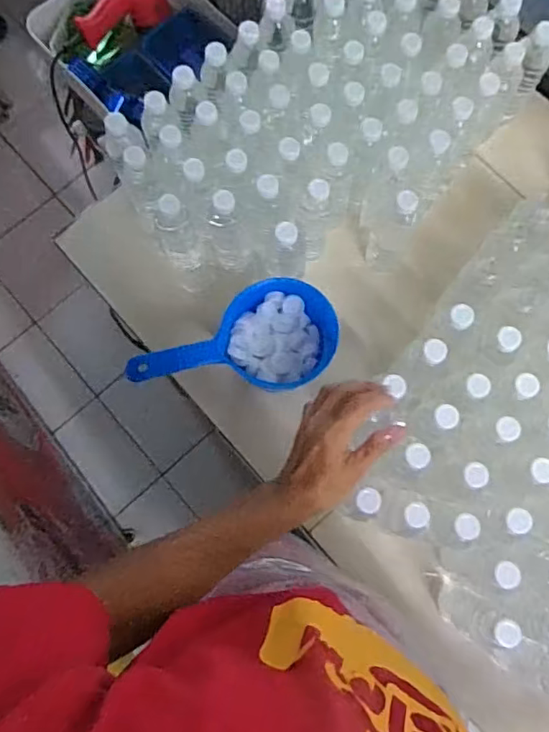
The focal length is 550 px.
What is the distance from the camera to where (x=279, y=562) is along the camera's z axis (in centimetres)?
61.0

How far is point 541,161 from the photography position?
3.076 ft

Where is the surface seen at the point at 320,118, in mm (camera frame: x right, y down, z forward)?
(61, -328, 733)

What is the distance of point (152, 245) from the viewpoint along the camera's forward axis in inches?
33.32

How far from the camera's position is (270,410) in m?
0.835

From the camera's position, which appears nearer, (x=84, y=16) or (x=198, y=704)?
(x=198, y=704)

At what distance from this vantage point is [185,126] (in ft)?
2.536

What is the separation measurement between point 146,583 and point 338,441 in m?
0.206

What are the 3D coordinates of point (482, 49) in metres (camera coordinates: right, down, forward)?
(0.292, -0.444, 0.775)

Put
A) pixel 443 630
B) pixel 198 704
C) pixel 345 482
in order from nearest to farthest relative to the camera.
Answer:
1. pixel 198 704
2. pixel 345 482
3. pixel 443 630

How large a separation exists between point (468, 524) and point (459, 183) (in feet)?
1.786

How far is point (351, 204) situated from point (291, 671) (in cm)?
66.7

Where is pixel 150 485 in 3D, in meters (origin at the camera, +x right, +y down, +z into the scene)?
(-0.367, 0.354, 1.635)

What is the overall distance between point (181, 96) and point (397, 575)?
0.717 metres

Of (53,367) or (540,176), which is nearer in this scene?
(540,176)

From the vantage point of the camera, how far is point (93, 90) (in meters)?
1.095

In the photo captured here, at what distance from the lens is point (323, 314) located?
0.725 m

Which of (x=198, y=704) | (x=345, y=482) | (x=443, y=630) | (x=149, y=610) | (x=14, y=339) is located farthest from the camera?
(x=14, y=339)

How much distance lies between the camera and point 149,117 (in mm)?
742

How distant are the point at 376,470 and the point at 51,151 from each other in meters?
1.577

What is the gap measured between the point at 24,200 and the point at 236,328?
1.417m

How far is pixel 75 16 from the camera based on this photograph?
107.8 centimetres

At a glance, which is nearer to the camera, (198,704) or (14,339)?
(198,704)
